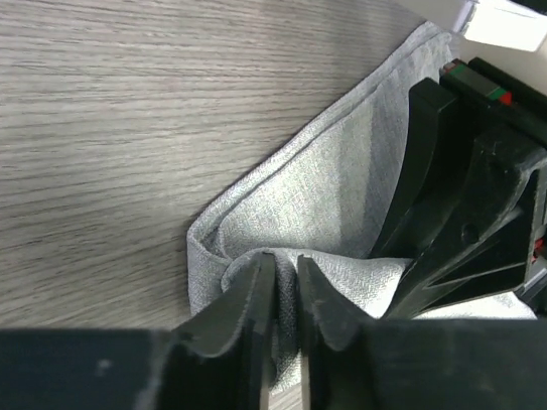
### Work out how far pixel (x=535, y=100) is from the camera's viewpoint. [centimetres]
13.7

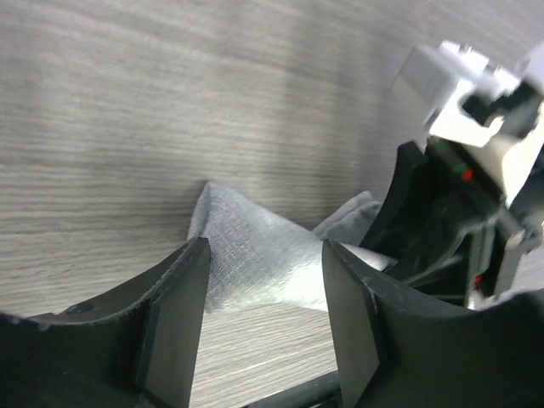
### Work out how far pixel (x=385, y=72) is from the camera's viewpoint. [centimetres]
25.5

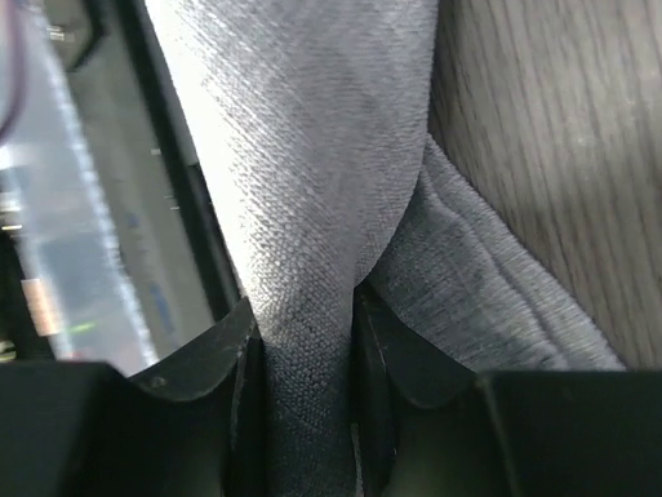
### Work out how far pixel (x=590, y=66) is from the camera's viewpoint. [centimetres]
8.4

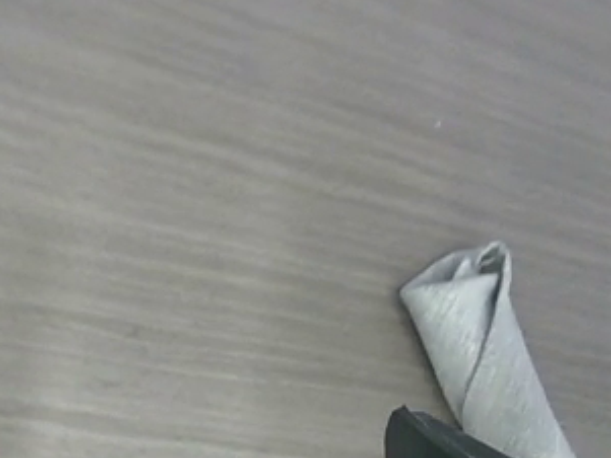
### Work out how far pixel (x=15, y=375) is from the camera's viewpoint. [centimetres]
33.8

